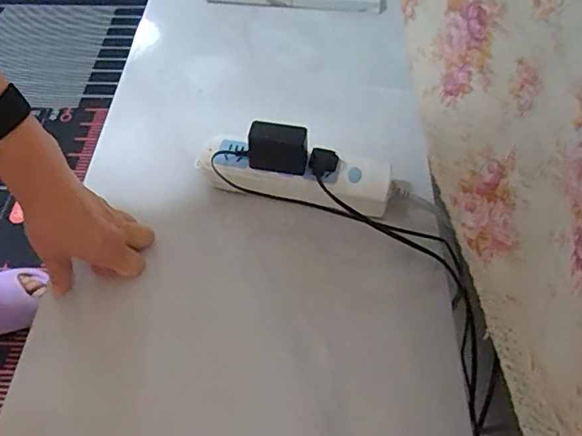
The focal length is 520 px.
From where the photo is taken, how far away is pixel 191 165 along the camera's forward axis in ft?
1.864

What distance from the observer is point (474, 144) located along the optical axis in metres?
0.390

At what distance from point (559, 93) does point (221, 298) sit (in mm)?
316

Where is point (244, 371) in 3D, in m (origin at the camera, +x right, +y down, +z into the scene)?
(-0.039, 0.129, 0.439)

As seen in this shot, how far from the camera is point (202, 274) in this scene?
0.487 metres

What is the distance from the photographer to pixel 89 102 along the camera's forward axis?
1251 millimetres

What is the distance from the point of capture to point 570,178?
273 millimetres

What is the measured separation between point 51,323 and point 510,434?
0.444m

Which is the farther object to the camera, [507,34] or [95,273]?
[95,273]

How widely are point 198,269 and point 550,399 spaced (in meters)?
0.313

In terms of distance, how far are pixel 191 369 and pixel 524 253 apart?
0.914ft

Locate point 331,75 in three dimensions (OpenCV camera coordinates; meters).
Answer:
(0.051, -0.180, 0.663)

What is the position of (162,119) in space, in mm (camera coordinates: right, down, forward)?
(-148, -114, 599)

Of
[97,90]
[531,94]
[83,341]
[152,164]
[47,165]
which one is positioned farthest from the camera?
[97,90]

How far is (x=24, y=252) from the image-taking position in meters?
0.960

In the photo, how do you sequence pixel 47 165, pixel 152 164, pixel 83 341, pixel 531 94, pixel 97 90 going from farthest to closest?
pixel 97 90 > pixel 152 164 > pixel 83 341 > pixel 47 165 > pixel 531 94

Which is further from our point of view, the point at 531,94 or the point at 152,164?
the point at 152,164

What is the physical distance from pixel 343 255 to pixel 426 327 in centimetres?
10.0

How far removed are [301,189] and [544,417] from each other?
0.918 ft

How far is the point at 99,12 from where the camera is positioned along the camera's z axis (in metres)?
1.415

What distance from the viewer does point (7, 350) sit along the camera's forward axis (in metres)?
0.869

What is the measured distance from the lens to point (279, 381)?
0.430 metres

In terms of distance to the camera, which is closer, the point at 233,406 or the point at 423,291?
the point at 233,406
